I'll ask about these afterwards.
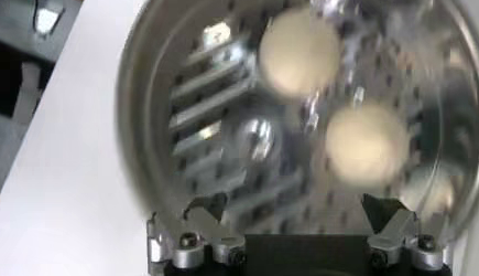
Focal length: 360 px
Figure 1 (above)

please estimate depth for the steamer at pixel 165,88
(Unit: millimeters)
333 millimeters
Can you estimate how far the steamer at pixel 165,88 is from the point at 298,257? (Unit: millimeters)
223 millimeters
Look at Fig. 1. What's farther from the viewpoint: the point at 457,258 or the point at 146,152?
the point at 457,258
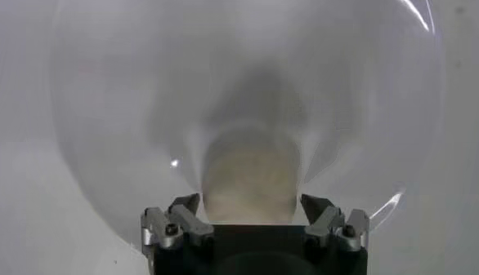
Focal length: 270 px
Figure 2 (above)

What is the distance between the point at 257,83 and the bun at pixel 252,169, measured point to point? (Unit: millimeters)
77 millimeters
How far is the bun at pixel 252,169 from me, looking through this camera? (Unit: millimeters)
242 millimeters
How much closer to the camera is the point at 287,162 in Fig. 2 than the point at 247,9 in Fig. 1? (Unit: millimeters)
105 millimeters
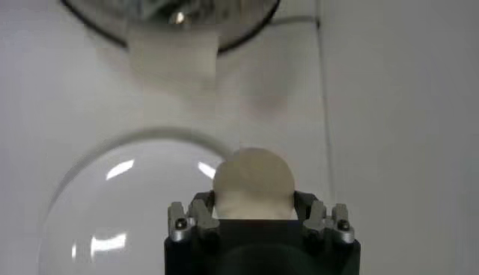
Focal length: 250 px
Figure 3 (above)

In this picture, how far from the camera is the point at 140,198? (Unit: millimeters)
376 millimeters
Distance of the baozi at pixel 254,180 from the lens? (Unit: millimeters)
219 millimeters
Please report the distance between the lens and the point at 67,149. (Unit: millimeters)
363 millimeters
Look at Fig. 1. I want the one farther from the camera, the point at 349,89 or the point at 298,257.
the point at 349,89
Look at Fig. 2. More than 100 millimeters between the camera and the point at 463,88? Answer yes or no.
yes
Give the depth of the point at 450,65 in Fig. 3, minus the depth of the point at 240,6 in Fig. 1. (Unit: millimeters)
-75 millimeters
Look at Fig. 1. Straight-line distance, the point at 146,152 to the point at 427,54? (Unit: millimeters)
268 millimeters
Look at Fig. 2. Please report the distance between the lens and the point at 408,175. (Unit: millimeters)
252 millimeters
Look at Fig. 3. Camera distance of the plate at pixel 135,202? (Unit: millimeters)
374 millimeters
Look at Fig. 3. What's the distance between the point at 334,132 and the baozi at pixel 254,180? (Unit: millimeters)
297 millimeters
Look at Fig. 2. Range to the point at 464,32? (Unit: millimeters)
242 millimeters
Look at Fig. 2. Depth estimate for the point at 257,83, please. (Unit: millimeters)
230 millimeters
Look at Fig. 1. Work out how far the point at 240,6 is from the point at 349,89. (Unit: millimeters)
133 millimeters
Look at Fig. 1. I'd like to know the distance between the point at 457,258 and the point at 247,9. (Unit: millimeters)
430 millimeters
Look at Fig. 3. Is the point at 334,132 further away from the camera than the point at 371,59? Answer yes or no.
yes
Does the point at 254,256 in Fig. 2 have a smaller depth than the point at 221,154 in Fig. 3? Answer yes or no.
yes
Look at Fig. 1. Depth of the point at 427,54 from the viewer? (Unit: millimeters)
321 millimeters
